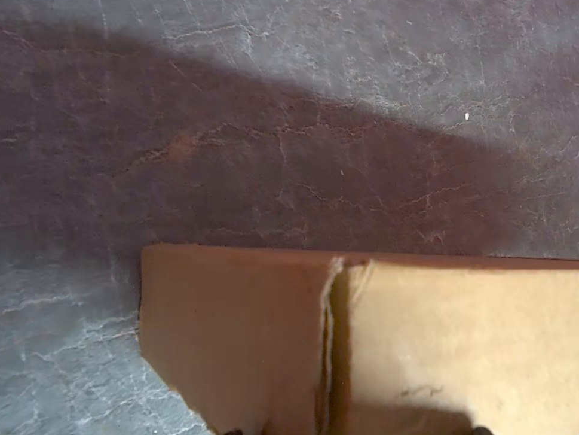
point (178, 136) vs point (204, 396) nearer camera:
point (204, 396)
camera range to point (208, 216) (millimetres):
235
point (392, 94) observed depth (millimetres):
323
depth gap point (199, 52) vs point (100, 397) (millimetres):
49
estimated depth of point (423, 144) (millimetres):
333
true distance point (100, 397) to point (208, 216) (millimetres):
94
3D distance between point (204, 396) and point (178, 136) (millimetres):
147
